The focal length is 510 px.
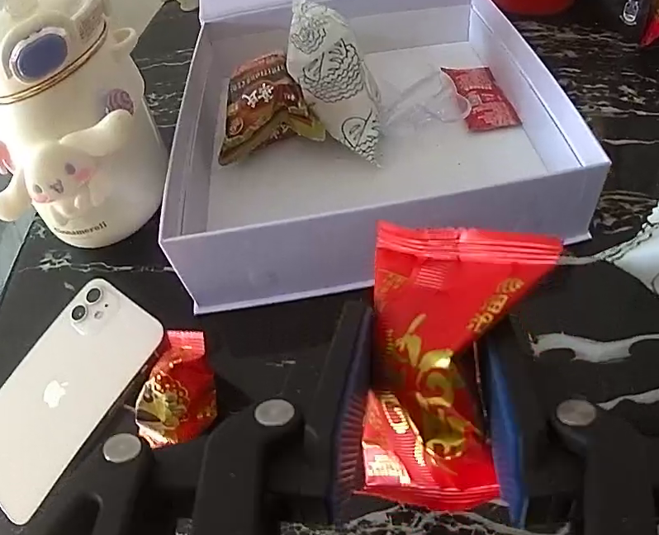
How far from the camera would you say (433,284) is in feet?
0.38

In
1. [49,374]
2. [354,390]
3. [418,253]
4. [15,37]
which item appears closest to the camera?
[354,390]

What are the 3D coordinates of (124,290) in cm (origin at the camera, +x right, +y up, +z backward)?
(-12.5, -1.7, -29.1)

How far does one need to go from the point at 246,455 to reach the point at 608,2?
1.611 ft

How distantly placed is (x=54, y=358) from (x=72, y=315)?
0.03m

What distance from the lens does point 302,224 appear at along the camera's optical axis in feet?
0.74

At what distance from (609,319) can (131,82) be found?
28.6 cm

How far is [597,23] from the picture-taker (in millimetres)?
400

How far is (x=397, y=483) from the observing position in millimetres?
113

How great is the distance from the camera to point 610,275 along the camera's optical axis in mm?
249

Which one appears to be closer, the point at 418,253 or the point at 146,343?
the point at 418,253

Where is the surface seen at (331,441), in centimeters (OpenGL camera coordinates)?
(-0.1, -2.9, -8.1)

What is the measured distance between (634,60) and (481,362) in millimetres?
397

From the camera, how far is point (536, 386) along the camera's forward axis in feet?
0.28

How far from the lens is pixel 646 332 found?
22.5 cm

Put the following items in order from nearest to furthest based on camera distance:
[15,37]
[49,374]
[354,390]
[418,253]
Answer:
1. [354,390]
2. [418,253]
3. [15,37]
4. [49,374]

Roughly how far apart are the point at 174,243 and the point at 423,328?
15.3cm

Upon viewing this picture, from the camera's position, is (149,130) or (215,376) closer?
(215,376)

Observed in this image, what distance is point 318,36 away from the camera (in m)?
0.26

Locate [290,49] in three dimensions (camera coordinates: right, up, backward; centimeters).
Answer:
(-2.6, 12.4, -27.5)

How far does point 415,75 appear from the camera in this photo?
0.37 meters

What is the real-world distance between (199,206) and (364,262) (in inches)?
4.32
